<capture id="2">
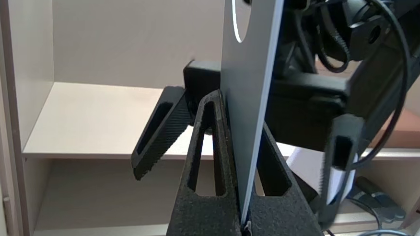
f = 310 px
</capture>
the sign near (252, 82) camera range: 9 cm.
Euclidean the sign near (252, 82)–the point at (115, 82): 128 cm.
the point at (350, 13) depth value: 28 cm.
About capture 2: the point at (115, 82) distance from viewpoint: 129 cm.
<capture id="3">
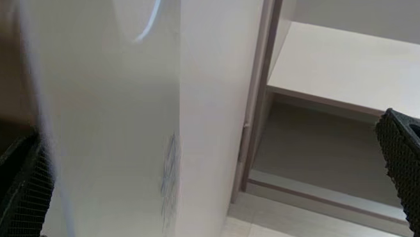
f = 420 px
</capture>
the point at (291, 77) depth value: 120 cm.
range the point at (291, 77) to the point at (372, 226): 53 cm.
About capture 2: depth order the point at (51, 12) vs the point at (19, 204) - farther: The point at (51, 12).
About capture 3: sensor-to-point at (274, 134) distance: 150 cm.
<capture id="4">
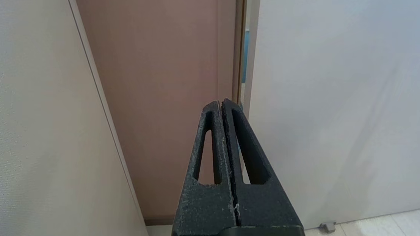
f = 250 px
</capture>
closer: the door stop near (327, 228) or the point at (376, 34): The point at (376, 34).
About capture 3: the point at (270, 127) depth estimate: 152 cm.
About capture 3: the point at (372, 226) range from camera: 129 cm.
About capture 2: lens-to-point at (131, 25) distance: 120 cm.
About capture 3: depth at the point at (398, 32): 146 cm.
